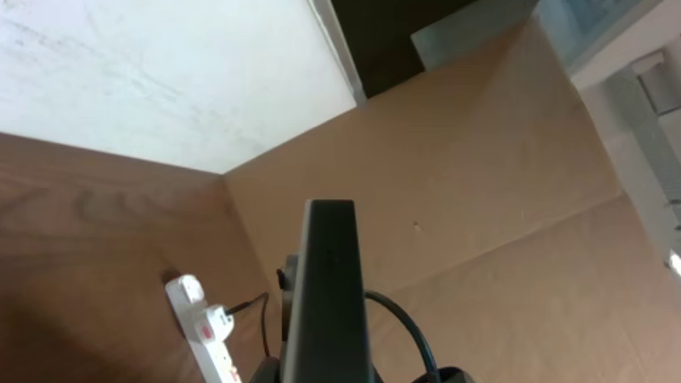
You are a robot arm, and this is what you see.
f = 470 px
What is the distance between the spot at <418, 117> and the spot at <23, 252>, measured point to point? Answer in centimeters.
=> approx 79.4 cm
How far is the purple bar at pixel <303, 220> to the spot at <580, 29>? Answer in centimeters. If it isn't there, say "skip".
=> skip
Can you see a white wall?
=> yes
